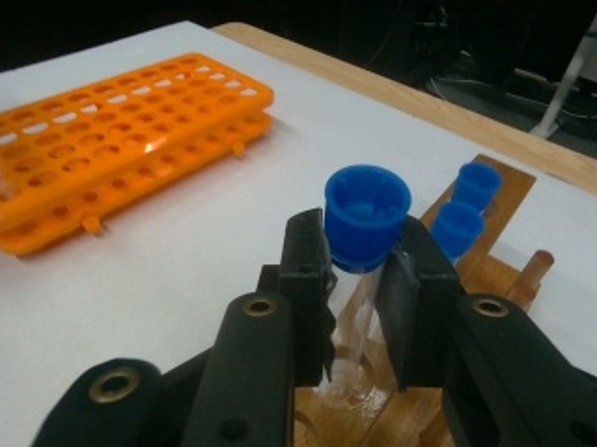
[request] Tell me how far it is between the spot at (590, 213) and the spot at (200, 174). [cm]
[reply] About 33.1 centimeters
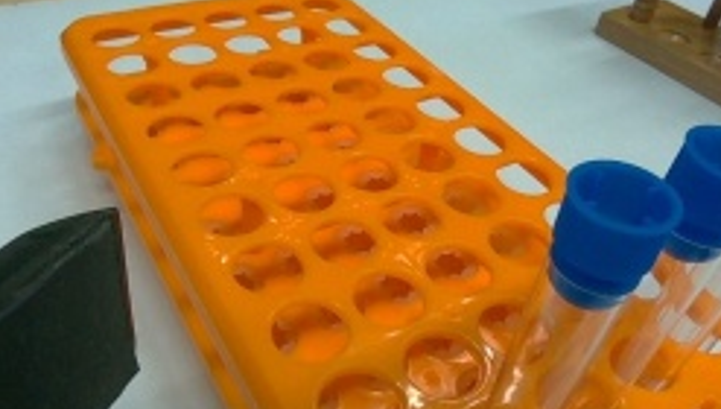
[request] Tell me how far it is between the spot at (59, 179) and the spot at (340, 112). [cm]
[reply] About 11.8 centimeters
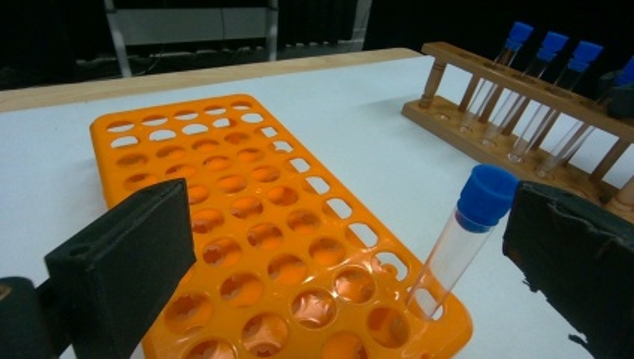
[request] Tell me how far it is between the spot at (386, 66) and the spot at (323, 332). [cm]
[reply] About 48.9 centimeters
